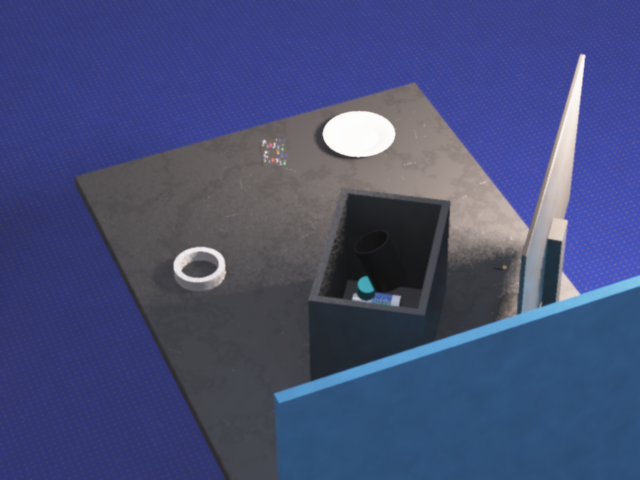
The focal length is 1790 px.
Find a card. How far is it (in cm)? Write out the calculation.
Position in the image: (274, 152)
Opposite edges: (262, 153), (287, 150)
Size in pixels = √((287 − 262)² + (153 − 150)²) = 25 px
Real size ≈ 5.2 cm
Distance from the camera = focal length × real size / size in pixels = 1790 × 5.2 / 25 = 372.3 cm
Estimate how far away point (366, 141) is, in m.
3.708
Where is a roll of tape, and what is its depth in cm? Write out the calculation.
Position in the image: (197, 256)
Opposite edges: (174, 269), (224, 269)
Size in pixels = 224 − 174 = 50 px
Real size ≈ 9.5 cm
Distance from the camera = focal length × real size / size in pixels = 1790 × 9.5 / 50 = 340.1 cm
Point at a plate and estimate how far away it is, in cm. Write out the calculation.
Position in the image: (358, 133)
Opposite edges: (324, 134), (393, 134)
Size in pixels = 393 − 324 = 69 px
Real size ≈ 14.3 cm
Distance from the camera = focal length × real size / size in pixels = 1790 × 14.3 / 69 = 371.0 cm
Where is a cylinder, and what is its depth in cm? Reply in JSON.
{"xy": [365, 289], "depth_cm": 327.5}
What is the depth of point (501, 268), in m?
3.417
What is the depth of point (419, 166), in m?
3.653
